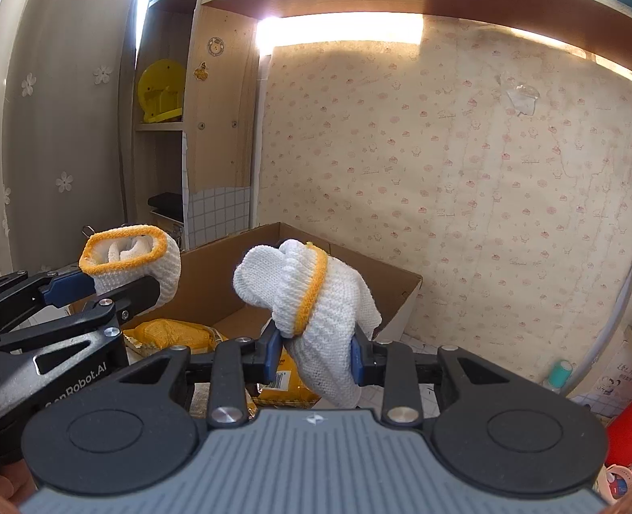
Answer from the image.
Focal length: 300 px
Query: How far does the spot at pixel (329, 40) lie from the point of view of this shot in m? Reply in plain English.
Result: That's 0.333 m.
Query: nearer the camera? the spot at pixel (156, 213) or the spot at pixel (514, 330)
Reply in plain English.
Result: The spot at pixel (514, 330) sits closer.
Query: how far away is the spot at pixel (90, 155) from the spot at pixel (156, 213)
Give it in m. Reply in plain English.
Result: Straight line: 0.177 m.
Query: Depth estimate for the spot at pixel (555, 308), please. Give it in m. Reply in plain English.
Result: 0.277 m, roughly.
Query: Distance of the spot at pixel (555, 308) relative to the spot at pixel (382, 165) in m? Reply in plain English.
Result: About 0.285 m.
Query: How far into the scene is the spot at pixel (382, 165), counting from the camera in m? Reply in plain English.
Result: It's 0.355 m away.
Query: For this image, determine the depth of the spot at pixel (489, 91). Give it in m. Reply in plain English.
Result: I'd estimate 0.250 m.
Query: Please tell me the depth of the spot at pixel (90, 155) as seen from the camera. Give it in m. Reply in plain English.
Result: About 0.373 m from the camera.
